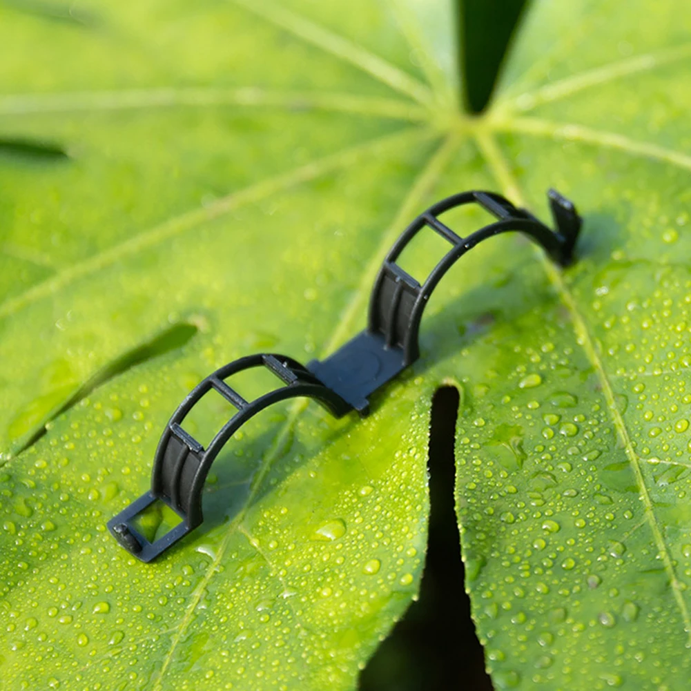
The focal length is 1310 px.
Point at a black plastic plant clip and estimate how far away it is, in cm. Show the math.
Pixel: (339, 369)
Opposite edges: (111, 531), (557, 192)
Span in pixels = √((557 - 111)² + (531 - 192)²) = 560 px
Physical span ≈ 5.0 cm
Distance = focal length × physical span / span in pixels = 1310 × 5.0 / 560 = 11.7 cm
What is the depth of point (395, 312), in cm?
11.9
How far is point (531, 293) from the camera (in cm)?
12.6
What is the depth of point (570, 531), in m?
0.11
